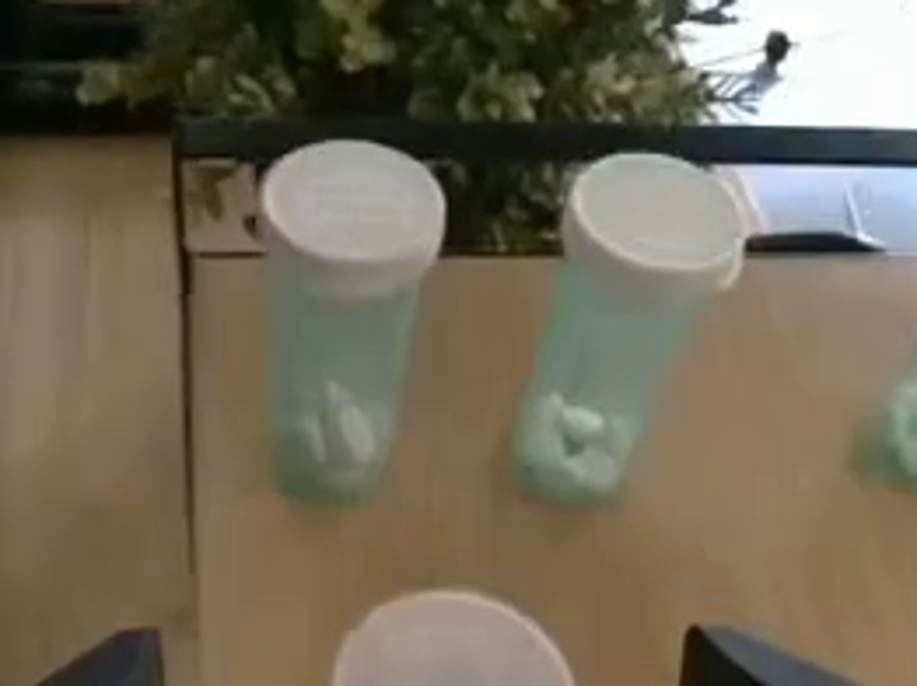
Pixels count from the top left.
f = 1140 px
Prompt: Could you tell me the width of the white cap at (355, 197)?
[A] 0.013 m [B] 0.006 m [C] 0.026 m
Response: [C] 0.026 m

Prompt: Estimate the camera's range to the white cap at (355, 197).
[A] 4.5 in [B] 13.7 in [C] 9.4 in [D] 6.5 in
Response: [D] 6.5 in

